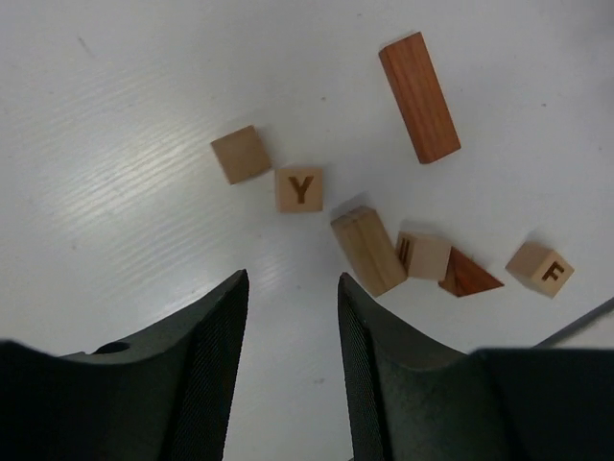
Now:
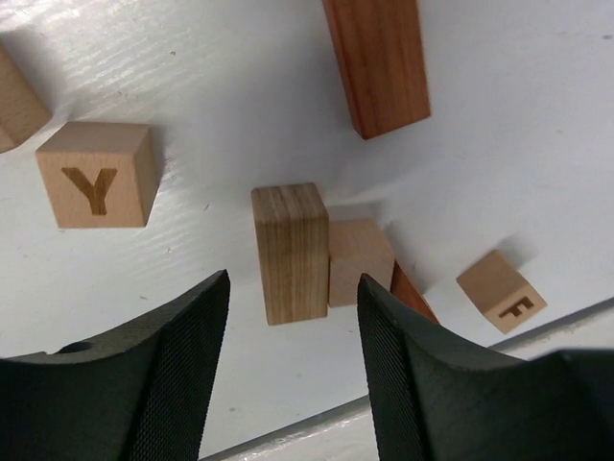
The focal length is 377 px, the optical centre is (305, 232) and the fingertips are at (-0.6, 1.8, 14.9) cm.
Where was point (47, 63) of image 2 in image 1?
[272, 141]
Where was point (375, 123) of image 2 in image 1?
[433, 154]
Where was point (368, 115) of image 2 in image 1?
[428, 150]
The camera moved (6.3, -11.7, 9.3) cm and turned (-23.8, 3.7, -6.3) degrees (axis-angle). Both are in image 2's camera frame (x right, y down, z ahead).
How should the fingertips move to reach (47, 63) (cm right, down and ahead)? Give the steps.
Match in image 1: (272, 141)
Lens distortion: small
With the camera's turn undone = (272, 141) rotated by (23.8, -3.7, 6.3) degrees = (259, -63)
Disparity in x = 259 - 47 = 212 px
Pixels from centre = 259 - 305 = -46 px
Depth = (focal length · move right - pixels from centre · move ahead) / disparity = (377 · 6.3 - (-46) · 9.3) / 212 = (2375.1 - (-427.8)) / 212 = 2802.9 / 212 = 13.2 cm
Right of the camera ≈ -9.1 cm
Down from the camera ≈ -6.1 cm
Offset = (right, down, depth) - fingertips = (-9.1, -6.1, 13.2) - (-0.6, 1.8, 14.9) = (-8.5, -7.9, -1.7) cm
Between the fingers? no
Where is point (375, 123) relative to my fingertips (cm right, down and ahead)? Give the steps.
Match in image 1: (433, 154)
Lens distortion: small
With the camera's turn undone = (433, 154) rotated by (23.8, -3.7, 6.3) degrees = (446, -15)
Disparity in y = -15 - 123 = -138 px
Pixels from centre = -15 - 232 = -247 px
Depth = (focal length · move down - pixels from centre · move ahead) / disparity = (377 · (-11.7) - (-247) · 9.3) / (-138) = (-4410.9 - (-2297.1)) / (-138) = -2113.8 / (-138) = 15.3 cm
Right of the camera = (x - centre x) · depth / focal length = (375 - 305) · 15.3 / 377 = 2.8 cm
Down from the camera = (y - centre y) · depth / focal length = (123 - 232) · 15.3 / 377 = -4.4 cm
Offset = (right, down, depth) - fingertips = (2.8, -4.4, 15.3) - (-0.6, 1.8, 14.9) = (3.4, -6.2, 0.4) cm
Between the fingers? no
